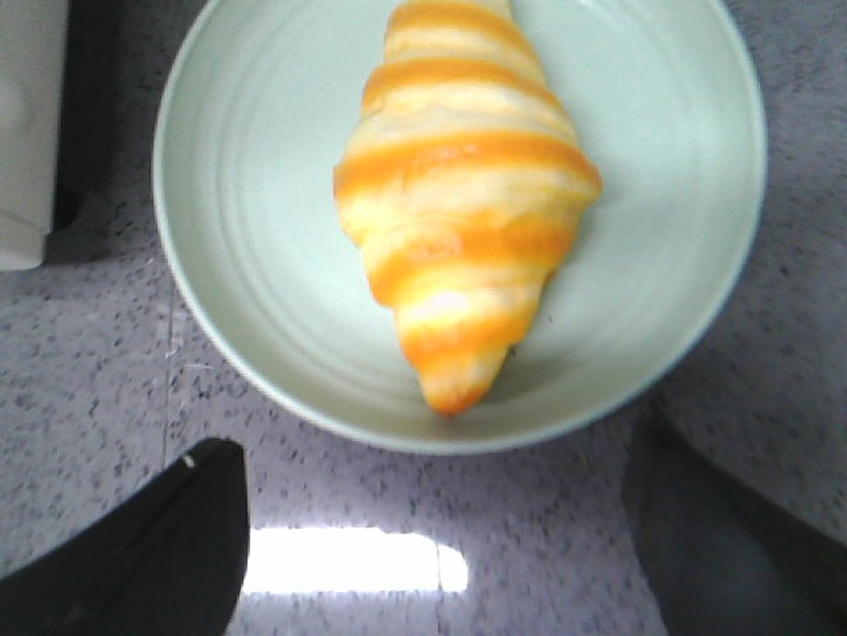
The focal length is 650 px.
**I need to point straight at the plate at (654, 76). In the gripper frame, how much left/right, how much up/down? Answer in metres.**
0.077 right / 0.064 up

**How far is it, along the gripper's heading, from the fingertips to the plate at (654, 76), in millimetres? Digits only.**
142

